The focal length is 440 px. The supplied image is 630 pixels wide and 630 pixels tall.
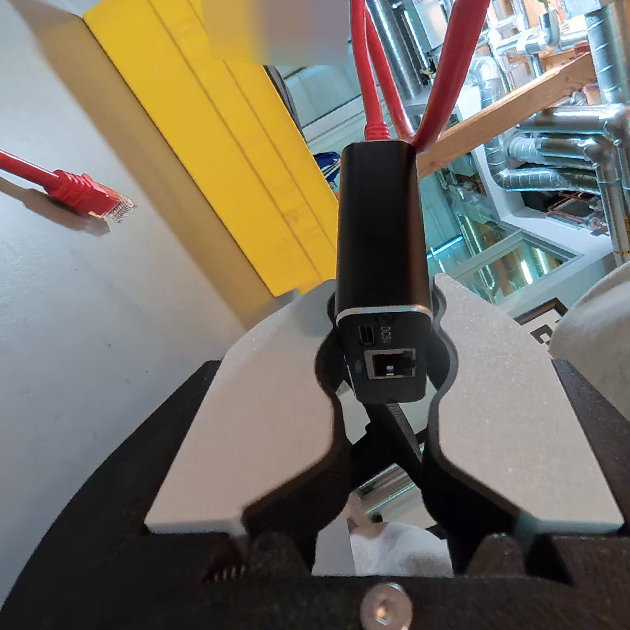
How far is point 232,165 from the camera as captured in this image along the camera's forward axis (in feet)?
1.323

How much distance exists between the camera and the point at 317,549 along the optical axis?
224mm

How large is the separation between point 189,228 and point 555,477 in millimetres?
305

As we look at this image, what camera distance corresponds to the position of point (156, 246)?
25.7 centimetres

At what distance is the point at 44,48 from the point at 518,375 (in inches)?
11.98

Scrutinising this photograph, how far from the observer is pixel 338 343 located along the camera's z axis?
10.5 cm

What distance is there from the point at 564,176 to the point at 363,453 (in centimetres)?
357.5

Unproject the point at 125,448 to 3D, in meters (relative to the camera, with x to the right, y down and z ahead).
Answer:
(-0.031, 0.022, 0.081)

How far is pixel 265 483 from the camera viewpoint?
71 millimetres

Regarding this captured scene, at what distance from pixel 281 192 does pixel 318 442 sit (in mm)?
360

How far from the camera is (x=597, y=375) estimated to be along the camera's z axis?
19.7cm

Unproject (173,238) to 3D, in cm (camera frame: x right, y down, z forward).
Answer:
(-8.2, -4.7, 28.8)

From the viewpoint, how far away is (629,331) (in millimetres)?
192

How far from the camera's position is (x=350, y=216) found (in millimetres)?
108

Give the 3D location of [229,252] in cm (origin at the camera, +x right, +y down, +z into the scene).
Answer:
(-6.8, -5.4, 39.3)

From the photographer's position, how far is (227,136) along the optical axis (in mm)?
393
